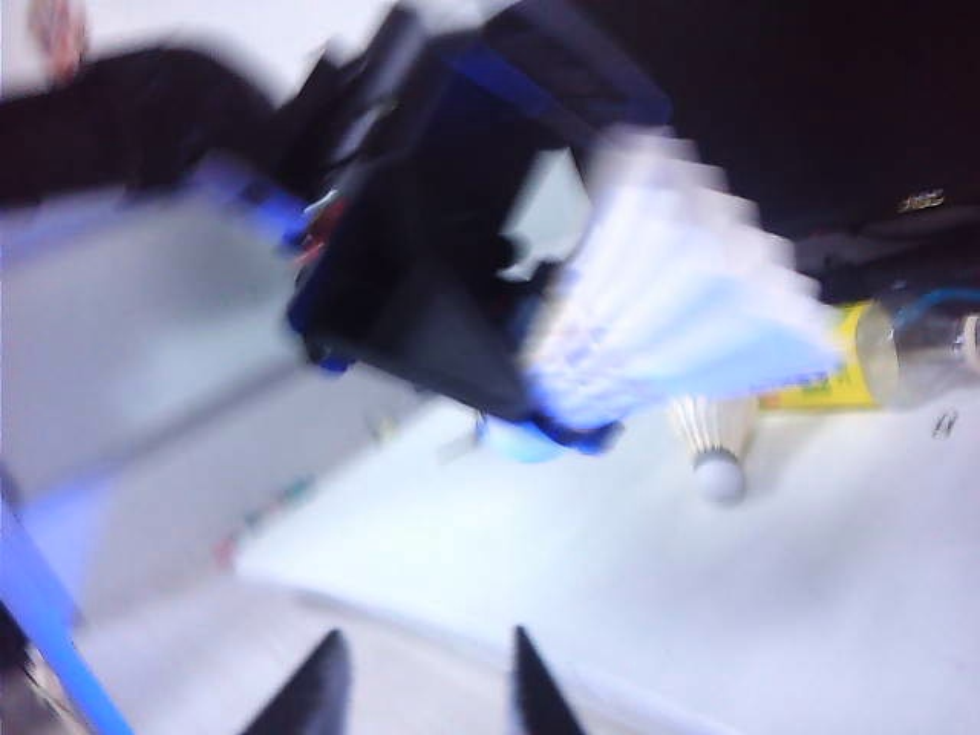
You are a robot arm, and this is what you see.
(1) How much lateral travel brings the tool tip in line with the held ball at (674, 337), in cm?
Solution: right: 4
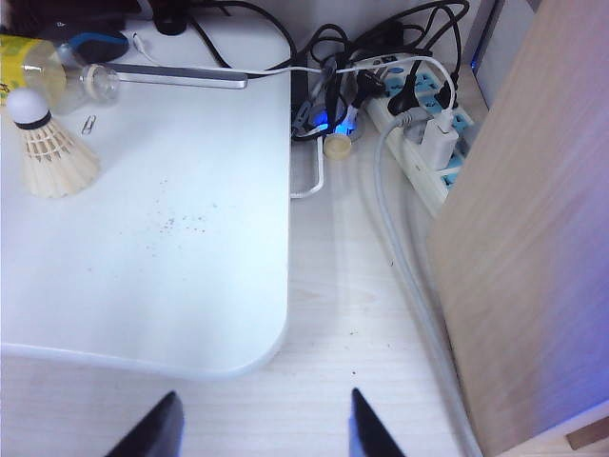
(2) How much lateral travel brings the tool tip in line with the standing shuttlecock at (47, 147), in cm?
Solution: left: 19
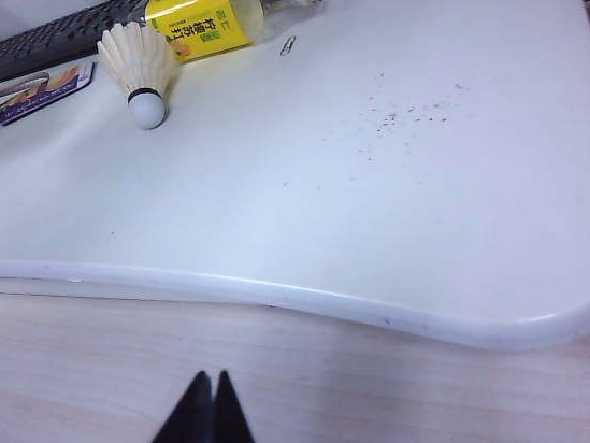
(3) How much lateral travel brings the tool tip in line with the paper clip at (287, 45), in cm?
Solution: right: 2
